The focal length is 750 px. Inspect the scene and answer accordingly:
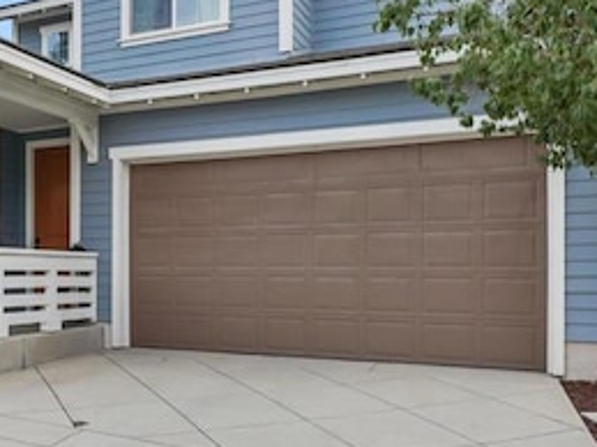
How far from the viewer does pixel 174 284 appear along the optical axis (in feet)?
28.9

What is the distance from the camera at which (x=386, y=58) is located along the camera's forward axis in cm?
755

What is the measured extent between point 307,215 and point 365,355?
5.19 ft

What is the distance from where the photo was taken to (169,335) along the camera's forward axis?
8844 millimetres

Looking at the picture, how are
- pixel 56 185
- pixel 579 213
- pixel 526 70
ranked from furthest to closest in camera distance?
1. pixel 56 185
2. pixel 579 213
3. pixel 526 70

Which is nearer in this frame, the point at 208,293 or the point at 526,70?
the point at 526,70

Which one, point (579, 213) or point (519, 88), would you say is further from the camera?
point (579, 213)

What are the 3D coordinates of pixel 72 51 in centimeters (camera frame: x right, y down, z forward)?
(-323, -246, 1018)

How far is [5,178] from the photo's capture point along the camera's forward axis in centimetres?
966

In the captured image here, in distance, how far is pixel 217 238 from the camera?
868cm

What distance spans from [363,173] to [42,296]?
3.69m

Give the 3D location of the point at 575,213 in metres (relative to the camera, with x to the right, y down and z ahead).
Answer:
(2.50, -0.13, 7.58)

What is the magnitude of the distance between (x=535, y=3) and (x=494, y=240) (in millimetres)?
3921

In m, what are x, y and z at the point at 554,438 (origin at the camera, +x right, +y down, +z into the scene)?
(1.64, 1.41, 5.54)

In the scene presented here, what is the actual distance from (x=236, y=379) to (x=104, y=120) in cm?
364

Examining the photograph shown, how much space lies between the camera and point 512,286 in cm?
783

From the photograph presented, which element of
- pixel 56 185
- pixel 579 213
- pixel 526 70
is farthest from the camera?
pixel 56 185

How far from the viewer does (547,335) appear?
7.76 metres

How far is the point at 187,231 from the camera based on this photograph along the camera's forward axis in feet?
28.8

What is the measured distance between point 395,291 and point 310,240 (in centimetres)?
103

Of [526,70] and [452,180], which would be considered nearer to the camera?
[526,70]

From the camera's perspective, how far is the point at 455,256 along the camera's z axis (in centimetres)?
795

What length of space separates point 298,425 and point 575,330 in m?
3.32
